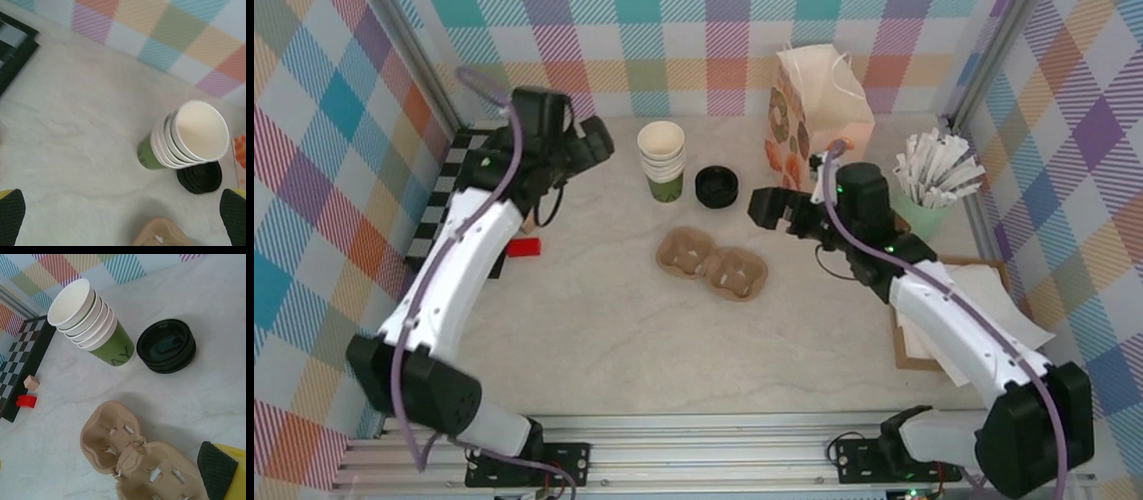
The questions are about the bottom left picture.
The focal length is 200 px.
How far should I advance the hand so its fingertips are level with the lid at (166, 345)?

Approx. 26.9 centimetres.

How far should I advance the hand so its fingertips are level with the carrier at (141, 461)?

Approx. 13.2 centimetres.

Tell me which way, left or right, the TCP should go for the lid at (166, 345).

I'd say right.

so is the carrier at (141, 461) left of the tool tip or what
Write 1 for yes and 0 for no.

0

